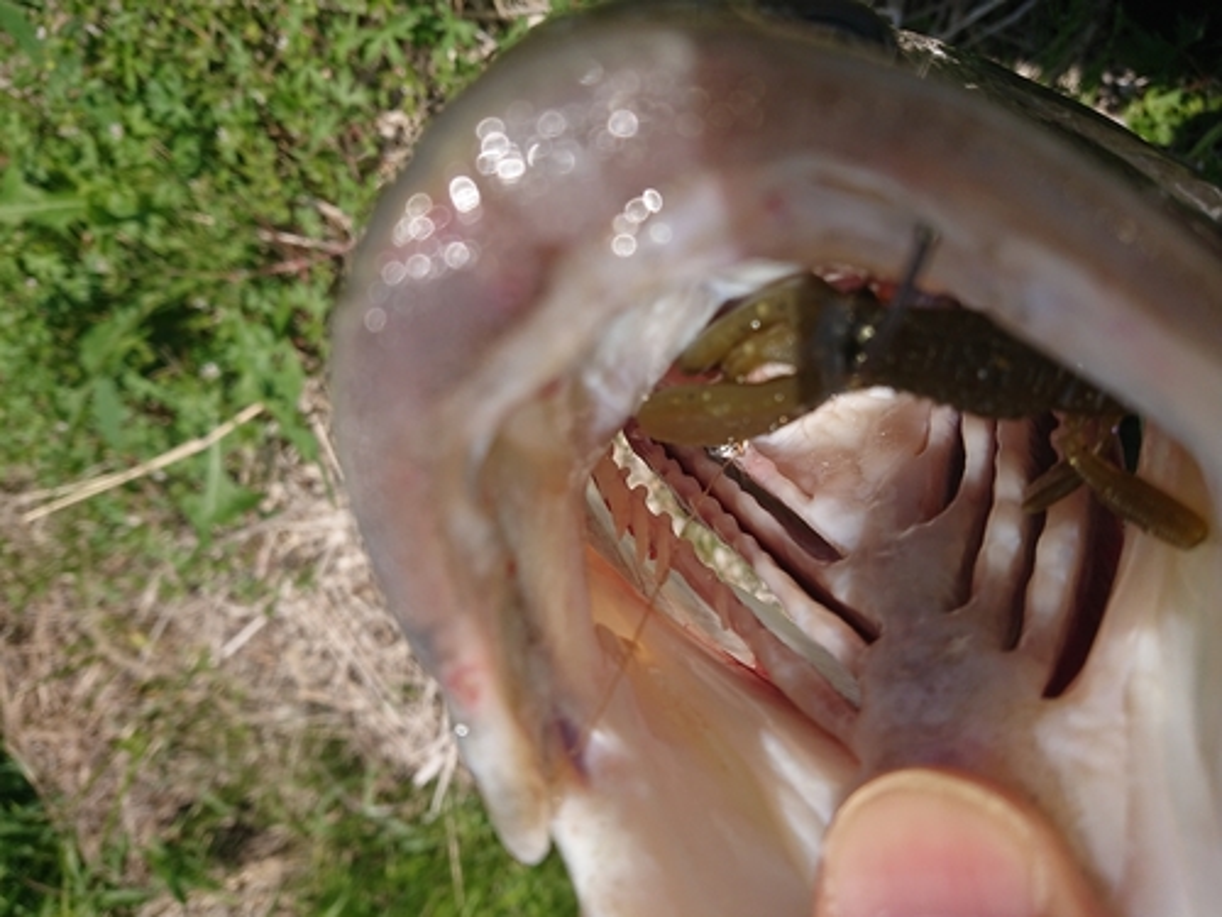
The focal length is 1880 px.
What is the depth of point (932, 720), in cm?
28.6
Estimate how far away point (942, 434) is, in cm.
33.2
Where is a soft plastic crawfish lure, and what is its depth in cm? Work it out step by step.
Position in the image: (912, 368)
Endpoints: (697, 338), (1206, 524)
Size in the image = sqrt((1206 - 697)^2 + (524 - 338)^2) = 542 px
Actual size ≈ 7.0 cm
Distance from the camera = focal length * actual size / size in the image = 1880 * 7.0 / 542 = 24.3 cm
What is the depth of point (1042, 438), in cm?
30.4
